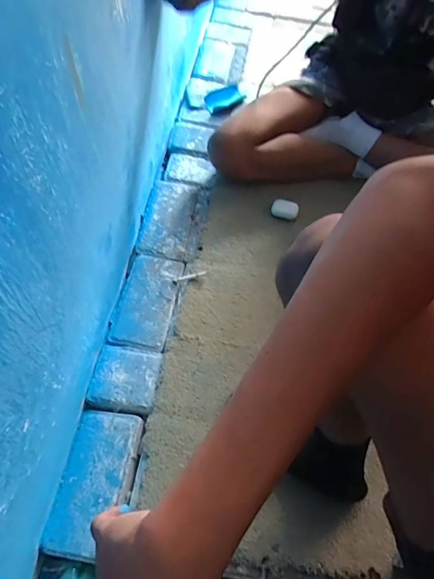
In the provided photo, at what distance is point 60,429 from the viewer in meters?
0.63

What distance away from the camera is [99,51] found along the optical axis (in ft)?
1.84

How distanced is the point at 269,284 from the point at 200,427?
321 mm

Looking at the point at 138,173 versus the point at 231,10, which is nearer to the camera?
the point at 138,173

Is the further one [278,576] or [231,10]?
[231,10]

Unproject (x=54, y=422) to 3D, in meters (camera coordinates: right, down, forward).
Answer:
(-0.240, 0.196, 0.593)

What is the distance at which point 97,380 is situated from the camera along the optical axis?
71.5 cm

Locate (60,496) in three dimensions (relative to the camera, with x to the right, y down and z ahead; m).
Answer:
(-0.248, 0.326, 0.635)

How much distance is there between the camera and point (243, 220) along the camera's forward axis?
36.56 inches

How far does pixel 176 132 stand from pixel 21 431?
2.758 feet

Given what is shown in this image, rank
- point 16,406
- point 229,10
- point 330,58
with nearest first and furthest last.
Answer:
point 16,406
point 330,58
point 229,10

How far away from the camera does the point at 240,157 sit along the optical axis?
0.95 m

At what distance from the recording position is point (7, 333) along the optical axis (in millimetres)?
438

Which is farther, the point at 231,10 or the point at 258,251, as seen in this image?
the point at 231,10

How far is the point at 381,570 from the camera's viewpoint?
58.5 centimetres

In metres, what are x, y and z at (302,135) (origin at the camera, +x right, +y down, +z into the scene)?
(0.201, -0.363, 0.945)

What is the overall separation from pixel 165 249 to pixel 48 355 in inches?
15.68

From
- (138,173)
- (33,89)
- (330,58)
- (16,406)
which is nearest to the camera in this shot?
(33,89)

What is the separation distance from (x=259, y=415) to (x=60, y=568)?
60.7cm

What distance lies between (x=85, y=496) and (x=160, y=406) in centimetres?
17.5

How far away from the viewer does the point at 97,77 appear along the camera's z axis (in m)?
0.56

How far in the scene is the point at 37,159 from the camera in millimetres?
448

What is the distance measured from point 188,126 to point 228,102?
0.15m
